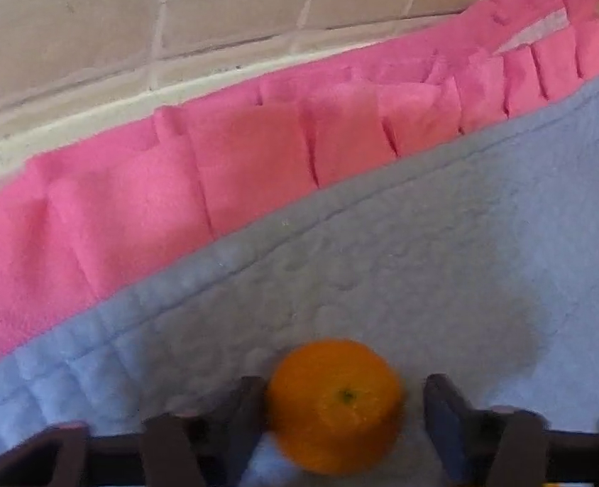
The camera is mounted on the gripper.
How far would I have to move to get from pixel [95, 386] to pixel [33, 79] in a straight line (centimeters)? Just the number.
11.0
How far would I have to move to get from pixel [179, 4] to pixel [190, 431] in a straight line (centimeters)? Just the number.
15.5
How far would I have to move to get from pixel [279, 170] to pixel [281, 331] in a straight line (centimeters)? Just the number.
6.5
